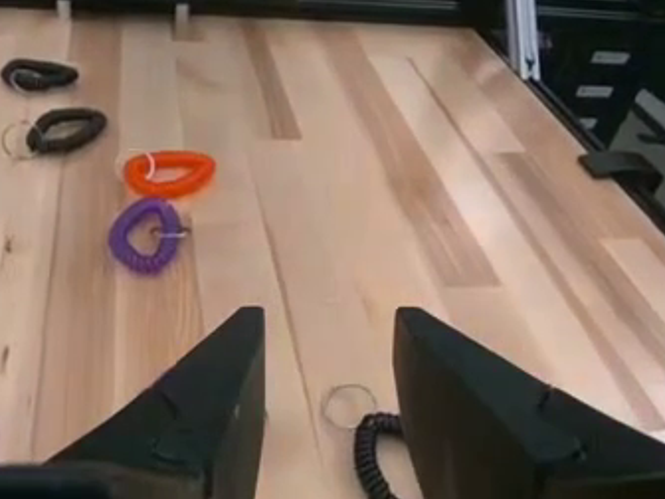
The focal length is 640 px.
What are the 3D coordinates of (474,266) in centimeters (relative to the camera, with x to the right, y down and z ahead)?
(8.6, 1.0, 40.4)

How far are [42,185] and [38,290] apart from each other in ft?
0.301

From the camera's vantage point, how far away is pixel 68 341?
307 millimetres

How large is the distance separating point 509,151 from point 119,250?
1.032 ft

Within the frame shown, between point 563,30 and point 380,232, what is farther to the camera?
point 563,30

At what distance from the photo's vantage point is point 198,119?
1.551 feet

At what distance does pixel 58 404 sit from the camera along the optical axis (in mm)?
281

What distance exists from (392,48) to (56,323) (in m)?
0.434

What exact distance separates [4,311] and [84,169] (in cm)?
12.7

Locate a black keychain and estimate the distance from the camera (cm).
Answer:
[386,472], 28.9 cm

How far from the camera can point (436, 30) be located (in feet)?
2.212

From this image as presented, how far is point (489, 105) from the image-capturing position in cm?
56.5

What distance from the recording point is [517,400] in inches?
2.94

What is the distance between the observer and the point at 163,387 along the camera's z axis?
7.4 centimetres

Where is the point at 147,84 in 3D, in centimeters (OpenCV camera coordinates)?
(-14.9, -13.3, 50.0)

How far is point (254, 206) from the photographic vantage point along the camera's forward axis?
0.408 m

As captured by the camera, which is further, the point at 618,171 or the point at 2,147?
the point at 618,171

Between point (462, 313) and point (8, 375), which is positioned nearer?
point (8, 375)
